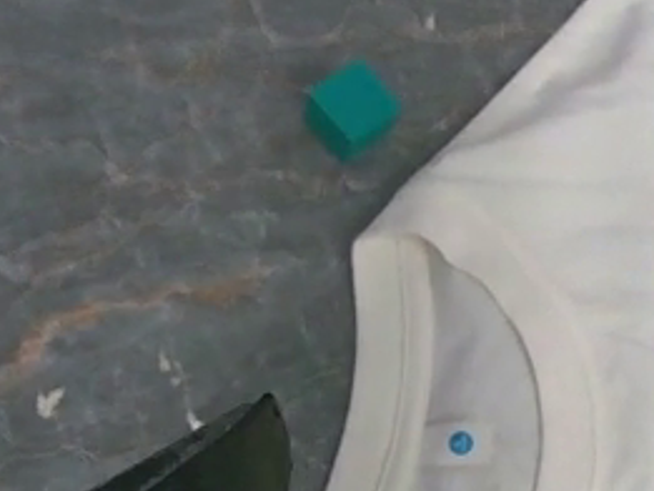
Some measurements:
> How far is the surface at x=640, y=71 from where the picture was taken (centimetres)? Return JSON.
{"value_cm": 45.6}
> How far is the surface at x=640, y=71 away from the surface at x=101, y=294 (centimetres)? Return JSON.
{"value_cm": 23.4}
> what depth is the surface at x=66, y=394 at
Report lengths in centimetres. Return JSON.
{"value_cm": 39.9}
